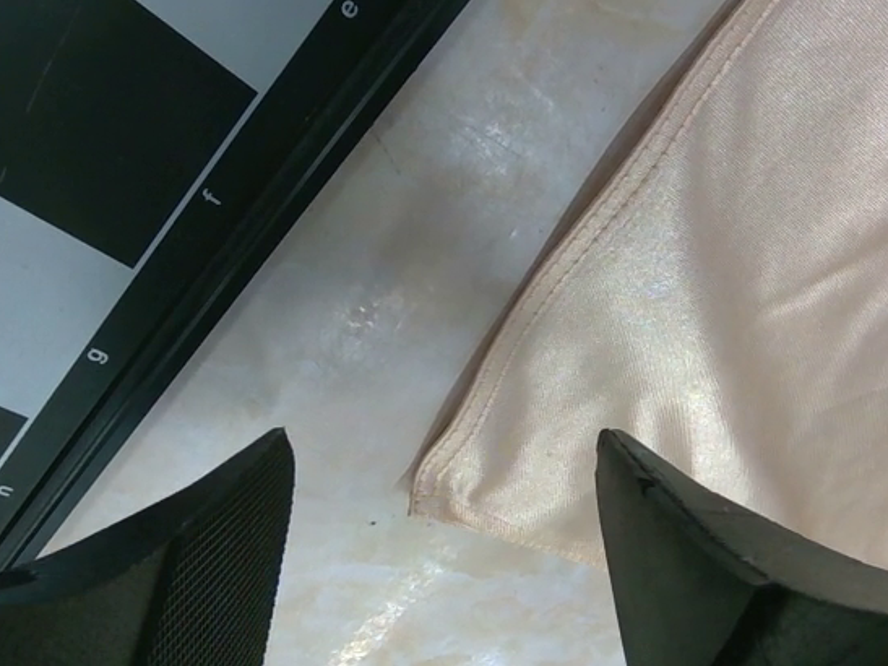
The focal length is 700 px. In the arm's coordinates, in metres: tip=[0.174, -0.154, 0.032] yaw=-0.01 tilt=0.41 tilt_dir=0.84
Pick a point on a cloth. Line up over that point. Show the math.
Cloth: pixel (819, 304)
Going straight down, the gripper lands at: (419, 391)
Gap right in the image ≈ 0.107 m
Gap up in the image ≈ 0.010 m
Image right, in the arm's axes = (cos(yaw), sin(yaw)) = (cos(-0.01), sin(-0.01)) = (1.000, -0.010)
Image up, in the arm's axes = (-sin(yaw), cos(yaw)) = (0.010, 1.000)
Move = gap right * image right + gap up * image up = 0.107 * (1.000, -0.010) + 0.010 * (0.010, 1.000) = (0.107, 0.009) m
Goal = tip + move = (0.174, -0.154) + (0.107, 0.009) = (0.281, -0.145) m
Length of the move = sqrt(0.107^2 + 0.009^2) = 0.107 m
Already lined up (within 0.02 m)? 0.107 >= 0.02, so no
